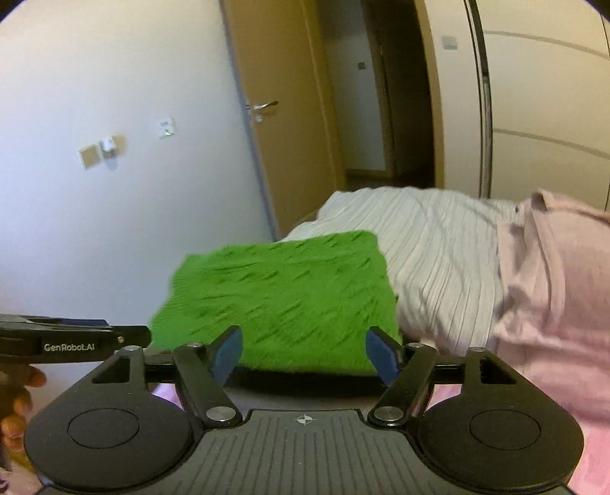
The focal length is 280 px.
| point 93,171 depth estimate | 91.0 centimeters |
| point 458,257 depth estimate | 44.4 centimeters |
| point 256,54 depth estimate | 117.2 centimeters |
